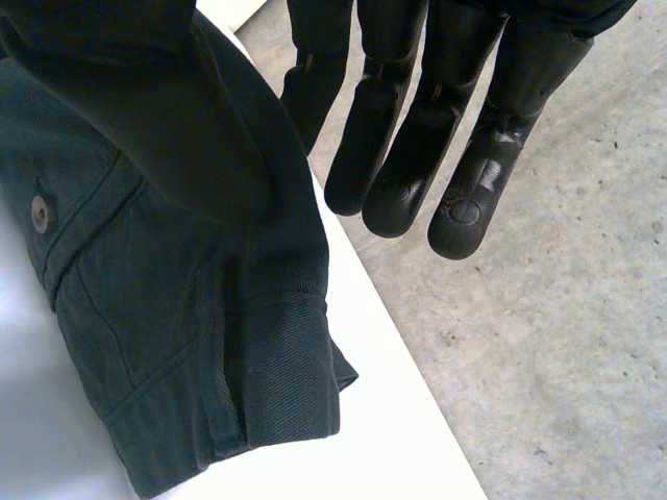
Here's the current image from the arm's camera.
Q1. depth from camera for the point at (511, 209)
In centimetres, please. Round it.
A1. Approximately 64 cm.

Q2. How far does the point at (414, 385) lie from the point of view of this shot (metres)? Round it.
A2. Approximately 0.63 m.

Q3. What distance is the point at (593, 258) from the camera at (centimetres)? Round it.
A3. Approximately 59 cm.

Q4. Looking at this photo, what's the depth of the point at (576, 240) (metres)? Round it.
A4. Approximately 0.60 m.

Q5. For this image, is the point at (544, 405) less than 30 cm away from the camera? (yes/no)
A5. No.

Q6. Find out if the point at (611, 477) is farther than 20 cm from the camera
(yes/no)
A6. Yes.

